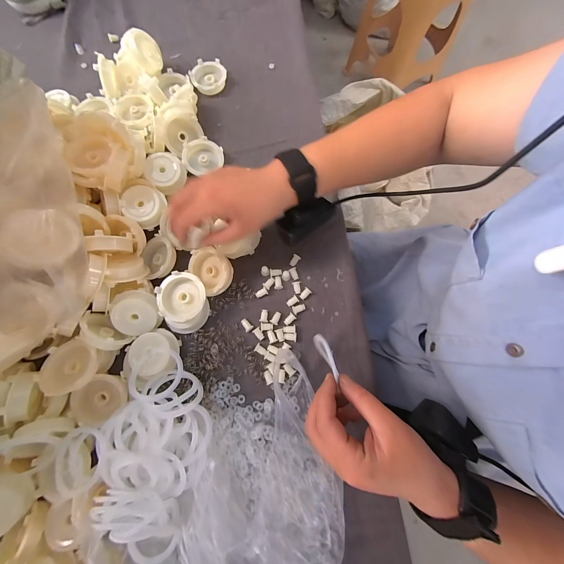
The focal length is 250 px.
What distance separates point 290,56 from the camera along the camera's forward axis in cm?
44.3

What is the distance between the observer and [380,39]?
1.402 m

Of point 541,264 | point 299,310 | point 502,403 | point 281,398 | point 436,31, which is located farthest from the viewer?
point 436,31

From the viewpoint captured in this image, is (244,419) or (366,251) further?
(366,251)

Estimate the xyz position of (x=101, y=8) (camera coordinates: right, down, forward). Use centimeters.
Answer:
(-34.1, -51.6, 47.1)

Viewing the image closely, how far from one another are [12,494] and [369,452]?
34.7 cm

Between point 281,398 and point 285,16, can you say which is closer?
point 281,398

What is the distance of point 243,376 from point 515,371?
0.880 feet

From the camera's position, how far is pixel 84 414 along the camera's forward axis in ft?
0.919

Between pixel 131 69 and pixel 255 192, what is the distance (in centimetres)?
33.8

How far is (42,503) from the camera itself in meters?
0.262

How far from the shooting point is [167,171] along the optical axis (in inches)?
13.72

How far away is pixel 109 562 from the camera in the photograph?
0.795 feet

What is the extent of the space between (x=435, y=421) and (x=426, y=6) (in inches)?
62.29

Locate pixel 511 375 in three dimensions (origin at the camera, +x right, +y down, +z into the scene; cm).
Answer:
(19.4, 7.9, 21.2)

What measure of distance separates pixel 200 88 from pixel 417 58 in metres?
1.311

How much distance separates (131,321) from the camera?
11.77 inches

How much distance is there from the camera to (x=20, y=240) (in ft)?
0.805

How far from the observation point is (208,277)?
0.326 m

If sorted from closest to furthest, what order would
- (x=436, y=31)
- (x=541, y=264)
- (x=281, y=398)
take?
1. (x=541, y=264)
2. (x=281, y=398)
3. (x=436, y=31)

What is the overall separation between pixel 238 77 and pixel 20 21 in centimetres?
44.0

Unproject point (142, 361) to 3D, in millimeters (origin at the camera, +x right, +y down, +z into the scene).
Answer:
(-161, 92, 289)
